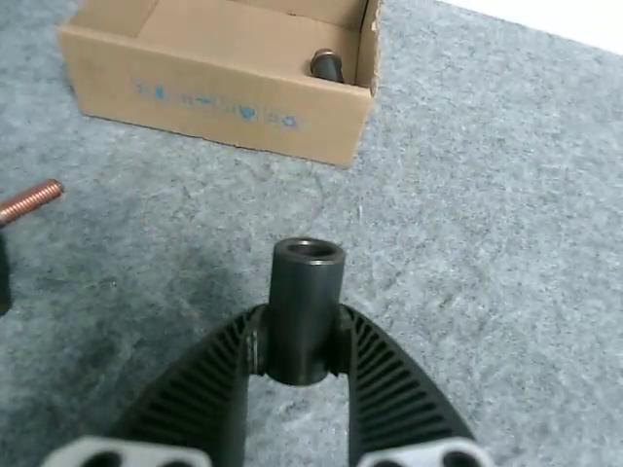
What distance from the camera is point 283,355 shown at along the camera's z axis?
0.12 m

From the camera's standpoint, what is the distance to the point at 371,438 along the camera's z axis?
8.1cm

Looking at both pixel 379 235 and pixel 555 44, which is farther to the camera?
pixel 555 44

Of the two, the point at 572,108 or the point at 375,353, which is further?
the point at 572,108

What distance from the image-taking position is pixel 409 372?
0.10 metres

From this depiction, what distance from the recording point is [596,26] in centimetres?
37.1

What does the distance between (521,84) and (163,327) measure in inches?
11.80

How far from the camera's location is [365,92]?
0.692 ft

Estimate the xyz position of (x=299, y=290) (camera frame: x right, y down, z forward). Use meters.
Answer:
(-0.006, 0.015, 0.115)

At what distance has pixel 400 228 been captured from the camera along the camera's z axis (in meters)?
0.23

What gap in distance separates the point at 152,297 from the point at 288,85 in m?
0.12

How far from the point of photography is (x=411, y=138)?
275 mm

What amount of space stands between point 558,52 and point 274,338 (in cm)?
36.8

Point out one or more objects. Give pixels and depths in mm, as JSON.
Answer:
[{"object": "upright black sleeve", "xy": [307, 293], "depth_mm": 115}, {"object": "box", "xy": [225, 97], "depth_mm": 219}]

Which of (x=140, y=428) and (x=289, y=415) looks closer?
(x=140, y=428)

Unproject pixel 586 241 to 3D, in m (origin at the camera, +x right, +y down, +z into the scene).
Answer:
(0.149, 0.004, 0.249)

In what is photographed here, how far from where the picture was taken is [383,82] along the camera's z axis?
0.996ft

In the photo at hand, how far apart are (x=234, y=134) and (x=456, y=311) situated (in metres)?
0.15
